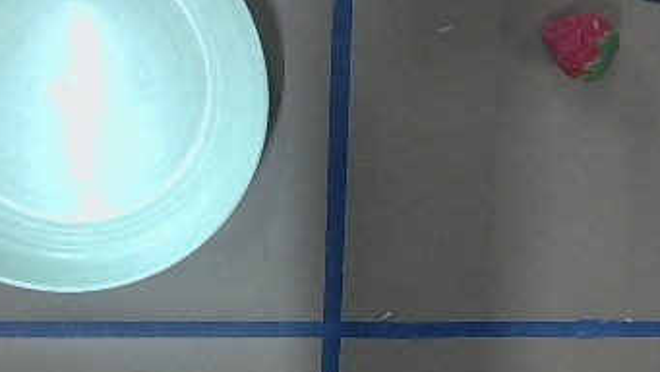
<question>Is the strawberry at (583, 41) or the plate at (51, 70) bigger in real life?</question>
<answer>the plate</answer>
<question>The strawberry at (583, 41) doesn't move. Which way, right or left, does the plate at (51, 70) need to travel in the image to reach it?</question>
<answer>right</answer>
